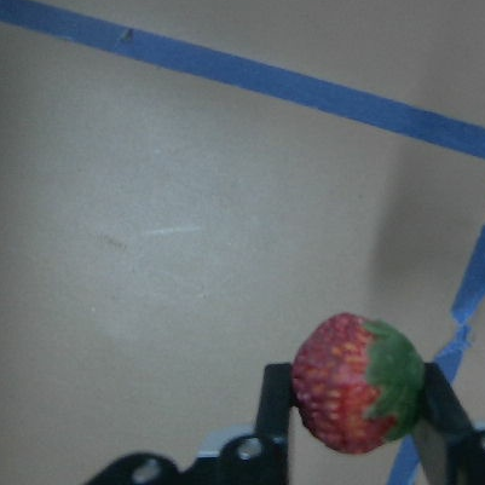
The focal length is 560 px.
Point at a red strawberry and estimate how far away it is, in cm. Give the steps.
Position in the image: (358, 370)
Edge pixels: (344, 452), (366, 319)
Apparent span = sqrt((366 - 344)**2 + (452 - 319)**2) = 135 px
Real span ~ 3.1 cm
Distance from the camera = focal length * real span / apparent span = 560 * 3.1 / 135 = 12.9 cm
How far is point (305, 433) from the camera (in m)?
0.215
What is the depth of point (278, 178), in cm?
19.3
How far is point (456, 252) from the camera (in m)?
0.192
